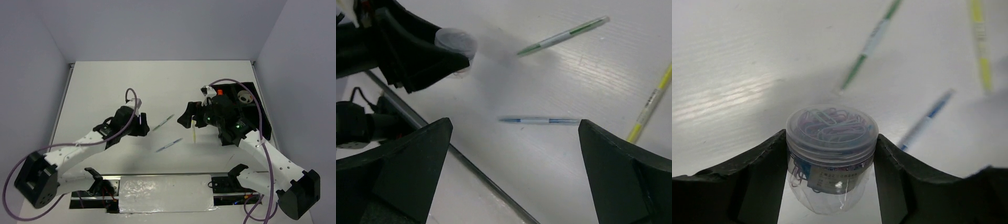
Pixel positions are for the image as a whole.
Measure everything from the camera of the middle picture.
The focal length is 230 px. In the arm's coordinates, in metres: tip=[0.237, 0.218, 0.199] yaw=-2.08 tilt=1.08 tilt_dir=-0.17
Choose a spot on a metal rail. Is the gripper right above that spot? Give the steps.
Metal rail: at (483, 179)
Going straight down, the gripper lands at: (590, 122)
Gap right in the image ~ -0.187 m
Gap up in the image ~ -0.101 m
Image right, in the arm's axes = (cos(yaw), sin(yaw)) = (cos(-2.08), sin(-2.08)) = (-0.487, -0.873)
Image up, in the arm's axes = (-sin(yaw), cos(yaw)) = (0.873, -0.487)
Move = gap right * image right + gap up * image up = -0.187 * (-0.487, -0.873) + (-0.101) * (0.873, -0.487) = (0.003, 0.212) m
New position = tip + move = (0.237, 0.218) + (0.003, 0.212) = (0.240, 0.430) m
Length of the move = sqrt(0.003**2 + 0.212**2) = 0.212 m
Lined up (within 0.02 m)? 0.212 >= 0.02, so no
